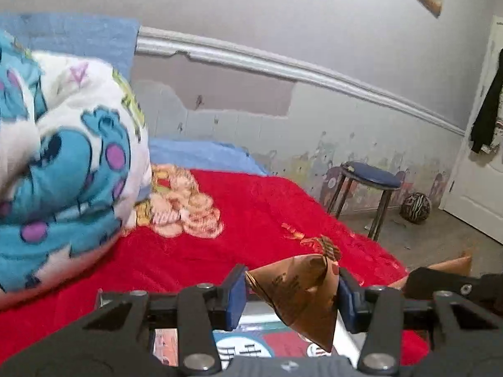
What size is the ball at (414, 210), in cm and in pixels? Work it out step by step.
True size ≈ 24.3 cm
Edges: (408, 221), (424, 193)
Size in the image = √((424 - 408)² + (221 - 193)²) = 32 px
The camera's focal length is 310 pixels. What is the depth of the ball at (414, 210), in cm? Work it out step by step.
Depth = focal length × true size / size in the image = 310 × 24.3 / 32 = 235.4 cm
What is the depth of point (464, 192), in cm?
261.7
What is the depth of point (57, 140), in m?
0.291
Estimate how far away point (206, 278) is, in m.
0.420
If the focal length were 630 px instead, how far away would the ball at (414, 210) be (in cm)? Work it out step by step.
Depth = focal length × true size / size in the image = 630 × 24.3 / 32 = 478.4 cm
